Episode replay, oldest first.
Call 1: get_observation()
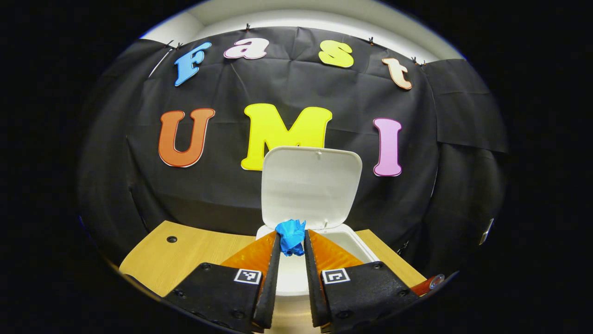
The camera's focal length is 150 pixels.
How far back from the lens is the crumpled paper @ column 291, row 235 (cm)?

12.7

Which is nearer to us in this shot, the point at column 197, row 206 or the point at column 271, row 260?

point at column 271, row 260

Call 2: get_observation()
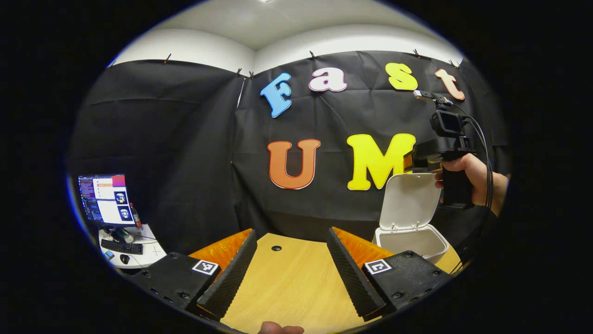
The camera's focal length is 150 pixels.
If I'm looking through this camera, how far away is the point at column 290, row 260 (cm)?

55.8

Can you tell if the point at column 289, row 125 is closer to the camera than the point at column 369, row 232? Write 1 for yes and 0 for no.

0

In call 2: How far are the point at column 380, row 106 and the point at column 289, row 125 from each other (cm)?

56.3

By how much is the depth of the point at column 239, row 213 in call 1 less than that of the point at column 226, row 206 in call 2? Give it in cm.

31.5

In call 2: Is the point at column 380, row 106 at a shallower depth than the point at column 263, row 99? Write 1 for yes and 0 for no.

1

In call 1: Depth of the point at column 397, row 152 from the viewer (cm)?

62.4

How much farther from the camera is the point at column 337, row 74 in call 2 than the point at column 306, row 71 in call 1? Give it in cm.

20.5

